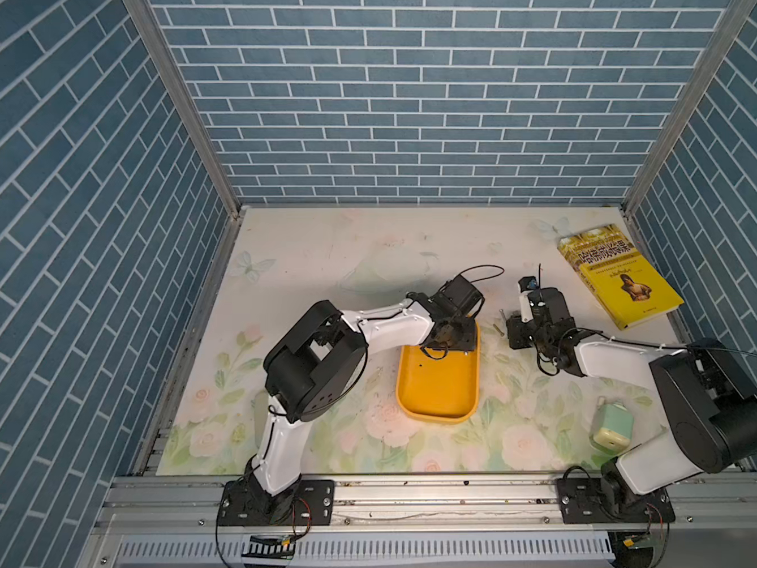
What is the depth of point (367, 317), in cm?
56.3
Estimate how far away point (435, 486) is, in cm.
78.5
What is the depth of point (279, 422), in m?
0.548
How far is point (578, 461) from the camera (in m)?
0.802
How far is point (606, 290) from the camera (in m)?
1.013
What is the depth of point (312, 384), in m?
0.506
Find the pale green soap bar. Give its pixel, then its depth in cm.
(614, 432), 76.5 cm
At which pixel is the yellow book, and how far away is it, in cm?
(632, 293), 101.1 cm
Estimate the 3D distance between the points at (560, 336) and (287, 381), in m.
0.479
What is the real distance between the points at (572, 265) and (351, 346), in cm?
76.3
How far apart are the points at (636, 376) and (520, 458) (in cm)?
35.3
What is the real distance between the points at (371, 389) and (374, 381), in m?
0.018
